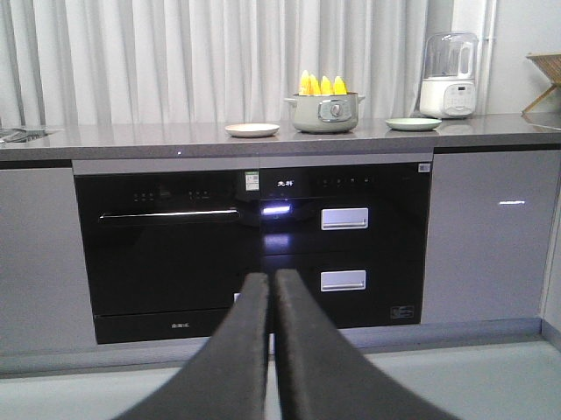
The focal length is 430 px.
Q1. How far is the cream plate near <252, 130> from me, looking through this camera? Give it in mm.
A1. 1463 mm

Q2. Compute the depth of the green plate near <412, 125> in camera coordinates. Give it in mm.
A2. 1543 mm

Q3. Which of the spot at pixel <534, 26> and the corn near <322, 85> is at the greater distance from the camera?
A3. The spot at pixel <534, 26>

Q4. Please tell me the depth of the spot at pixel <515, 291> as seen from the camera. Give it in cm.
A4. 163.5 cm

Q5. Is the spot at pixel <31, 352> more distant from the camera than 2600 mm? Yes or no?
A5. No

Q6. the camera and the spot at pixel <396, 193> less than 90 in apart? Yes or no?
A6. Yes

